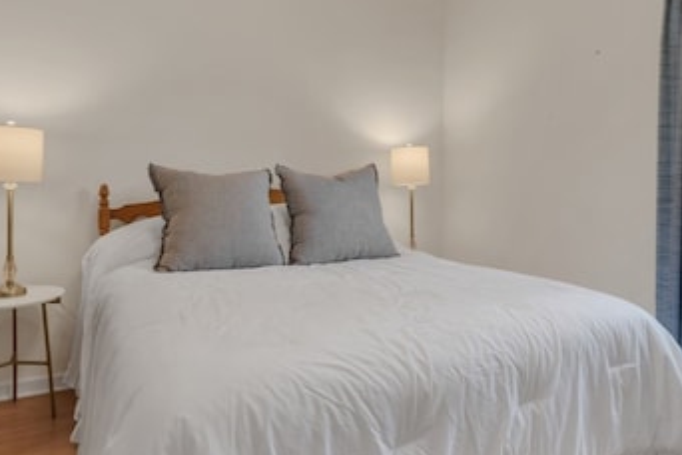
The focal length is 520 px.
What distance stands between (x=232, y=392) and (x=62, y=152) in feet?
6.99

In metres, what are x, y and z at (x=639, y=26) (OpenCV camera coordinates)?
(1.45, -0.98, 2.49)

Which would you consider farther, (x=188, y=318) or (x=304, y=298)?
(x=304, y=298)

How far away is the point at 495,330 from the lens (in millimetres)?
1327

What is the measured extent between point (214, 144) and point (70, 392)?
4.84 feet

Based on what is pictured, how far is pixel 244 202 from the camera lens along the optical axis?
233cm

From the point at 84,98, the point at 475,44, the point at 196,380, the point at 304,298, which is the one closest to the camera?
the point at 196,380

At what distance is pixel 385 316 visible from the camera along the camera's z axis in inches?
56.0

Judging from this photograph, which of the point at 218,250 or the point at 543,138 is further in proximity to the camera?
the point at 543,138

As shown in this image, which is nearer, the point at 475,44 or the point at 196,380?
the point at 196,380

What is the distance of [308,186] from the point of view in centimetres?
249

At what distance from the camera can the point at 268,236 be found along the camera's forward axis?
2.36m

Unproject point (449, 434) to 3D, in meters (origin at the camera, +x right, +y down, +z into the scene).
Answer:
(0.24, 0.44, 1.18)

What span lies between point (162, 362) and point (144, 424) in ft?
0.58

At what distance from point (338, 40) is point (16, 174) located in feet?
6.66

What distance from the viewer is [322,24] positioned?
3.26 m

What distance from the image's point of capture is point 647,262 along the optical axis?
2.54m

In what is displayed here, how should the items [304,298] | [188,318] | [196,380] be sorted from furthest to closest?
1. [304,298]
2. [188,318]
3. [196,380]

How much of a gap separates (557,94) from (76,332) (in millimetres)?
2851

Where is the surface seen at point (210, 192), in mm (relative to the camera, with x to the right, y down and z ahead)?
(-585, -163, 2318)

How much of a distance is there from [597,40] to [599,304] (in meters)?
1.76

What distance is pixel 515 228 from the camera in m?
3.27

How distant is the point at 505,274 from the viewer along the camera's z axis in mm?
2017
